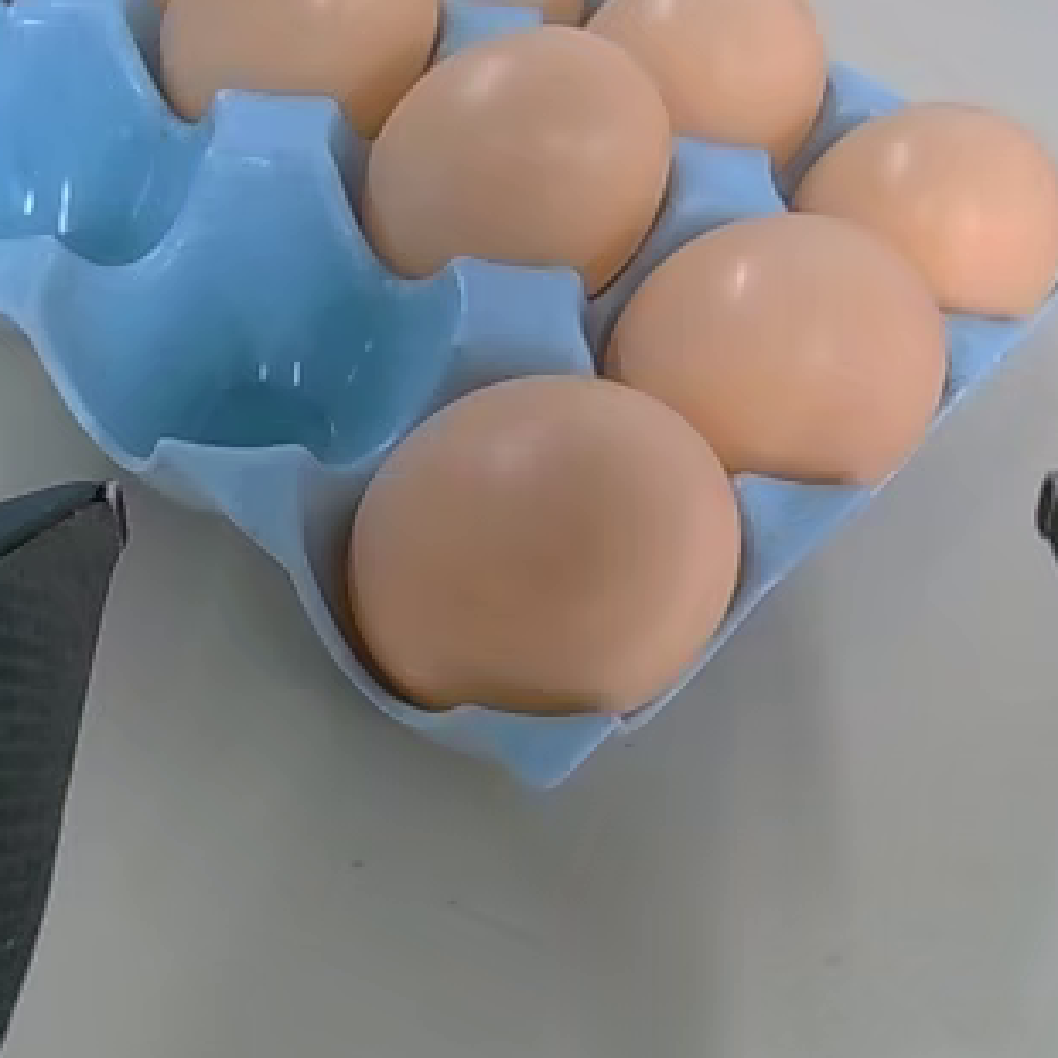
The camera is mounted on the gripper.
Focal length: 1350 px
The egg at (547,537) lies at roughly 5 in from the camera.
